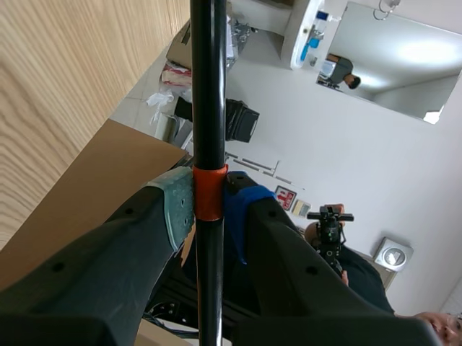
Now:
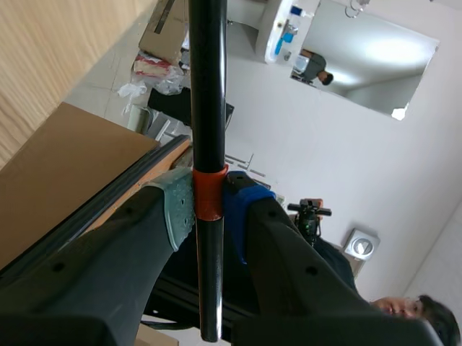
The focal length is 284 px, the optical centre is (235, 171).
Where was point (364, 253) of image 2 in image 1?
[395, 263]
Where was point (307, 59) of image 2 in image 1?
[333, 63]
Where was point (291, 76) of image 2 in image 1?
[317, 82]
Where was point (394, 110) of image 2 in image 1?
[427, 114]
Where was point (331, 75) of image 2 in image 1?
[358, 78]
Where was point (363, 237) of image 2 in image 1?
[395, 247]
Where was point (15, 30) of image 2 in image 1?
[68, 61]
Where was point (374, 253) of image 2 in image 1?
[407, 264]
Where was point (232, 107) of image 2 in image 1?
[257, 114]
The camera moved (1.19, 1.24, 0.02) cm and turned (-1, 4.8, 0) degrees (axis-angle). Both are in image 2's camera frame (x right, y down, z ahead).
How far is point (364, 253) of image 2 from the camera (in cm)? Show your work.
Match in image 1: (395, 263)
Lens distortion: small
With the camera's turn undone = (395, 263) rotated by (1, -4.8, 0) degrees = (364, 254)
Shift in y = 254 - 253 = 1 px, too small to triangulate
Depth: about 233.2 cm
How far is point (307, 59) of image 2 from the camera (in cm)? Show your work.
Match in image 1: (333, 63)
Lens distortion: small
With the camera's turn undone = (333, 63) rotated by (1, -4.8, 0) degrees = (308, 60)
Shift in x = 308 - 307 = 1 px, too small to triangulate
Depth: about 211.6 cm
